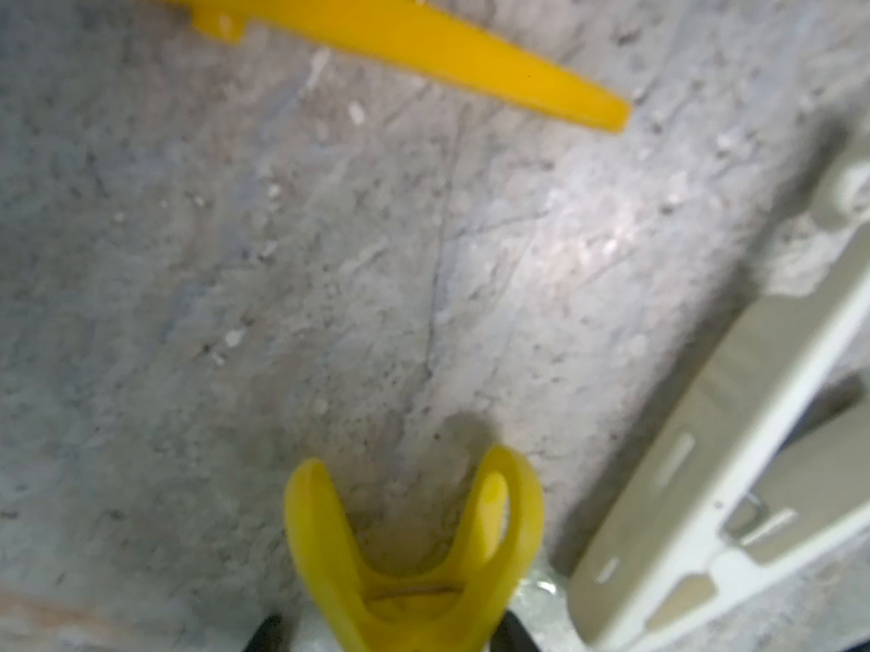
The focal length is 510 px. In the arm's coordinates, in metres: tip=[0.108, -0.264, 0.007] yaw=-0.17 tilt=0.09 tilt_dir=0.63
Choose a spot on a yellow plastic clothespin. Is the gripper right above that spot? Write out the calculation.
Yellow plastic clothespin: at (411, 588)
Spot straight below the gripper: (389, 631)
Gap right in the image ≈ 0.004 m
Gap up in the image ≈ 0.013 m
Image right, in the arm's axes = (cos(yaw), sin(yaw)) = (cos(-0.17), sin(-0.17)) = (0.986, -0.169)
Image up, in the arm's axes = (-sin(yaw), cos(yaw)) = (0.169, 0.986)
Move = gap right * image right + gap up * image up = 0.004 * (0.986, -0.169) + 0.013 * (0.169, 0.986) = (0.006, 0.012) m
Goal = tip + move = (0.108, -0.264) + (0.006, 0.012) = (0.114, -0.252) m
Length of the move = sqrt(0.006^2 + 0.012^2) = 0.013 m
Lined up (within 0.02 m)? 0.013 < 0.02, so yes
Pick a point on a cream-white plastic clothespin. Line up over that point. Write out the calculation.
Cream-white plastic clothespin: at (775, 429)
Spot straight below the gripper: (389, 631)
Gap right in the image ≈ 0.051 m
Gap up in the image ≈ 0.046 m
Image right, in the arm's axes = (cos(yaw), sin(yaw)) = (cos(-0.17), sin(-0.17)) = (0.986, -0.169)
Image up, in the arm's axes = (-sin(yaw), cos(yaw)) = (0.169, 0.986)
Move = gap right * image right + gap up * image up = 0.051 * (0.986, -0.169) + 0.046 * (0.169, 0.986) = (0.058, 0.037) m
Goal = tip + move = (0.108, -0.264) + (0.058, 0.037) = (0.166, -0.227) m
Length of the move = sqrt(0.058^2 + 0.037^2) = 0.069 m
Lined up already (within 0.02 m)? 0.069 >= 0.02, so no
